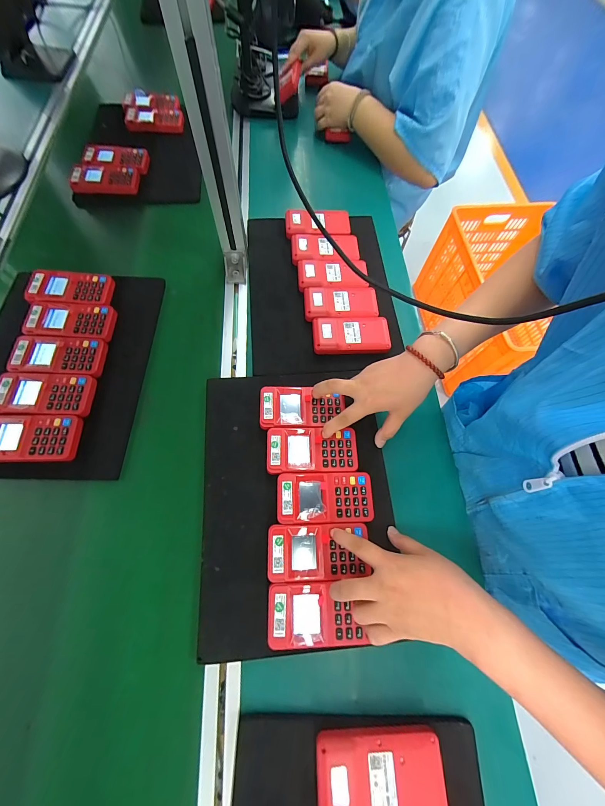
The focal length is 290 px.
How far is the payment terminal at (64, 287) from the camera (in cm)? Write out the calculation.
Edges: (26, 286), (114, 289)
Actual size ≈ 14.5 cm
Apparent size = √((114 - 26)² + (289 - 286)²) = 88 px
Distance = focal length · actual size / apparent size = 290 · 14.5 / 88 = 47.8 cm
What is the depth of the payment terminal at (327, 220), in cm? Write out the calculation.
Edges: (285, 224), (349, 220)
Actual size ≈ 12.4 cm
Apparent size = √((349 - 285)² + (224 - 220)²) = 64 px
Distance = focal length · actual size / apparent size = 290 · 12.4 / 64 = 56.2 cm
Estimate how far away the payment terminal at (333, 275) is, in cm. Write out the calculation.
Edges: (297, 276), (367, 271)
Actual size ≈ 12.5 cm
Apparent size = √((367 - 297)² + (276 - 271)²) = 70 px
Distance = focal length · actual size / apparent size = 290 · 12.5 / 70 = 51.8 cm
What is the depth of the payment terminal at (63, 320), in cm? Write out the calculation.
Edges: (25, 315), (116, 324)
Actual size ≈ 14.3 cm
Apparent size = √((116 - 25)² + (324 - 315)²) = 91 px
Distance = focal length · actual size / apparent size = 290 · 14.3 / 91 = 45.6 cm
